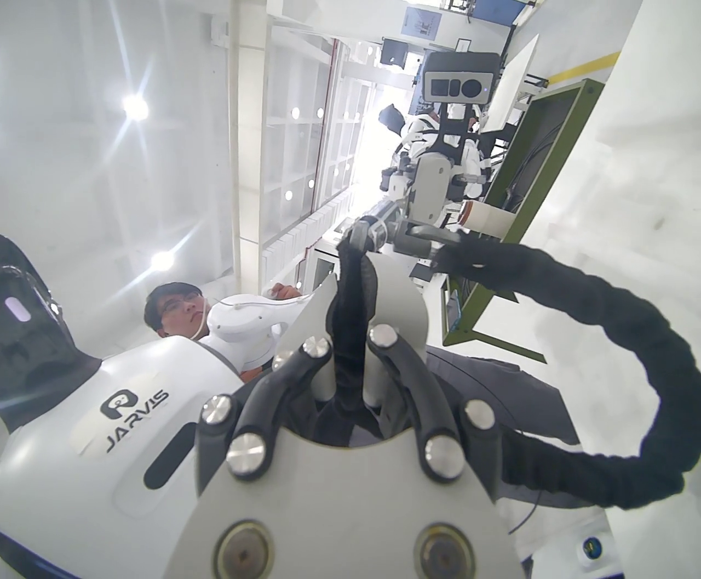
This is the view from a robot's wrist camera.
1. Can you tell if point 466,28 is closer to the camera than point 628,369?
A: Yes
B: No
B
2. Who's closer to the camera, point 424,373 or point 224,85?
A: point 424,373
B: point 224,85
A
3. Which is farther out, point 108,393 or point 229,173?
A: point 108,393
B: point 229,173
B
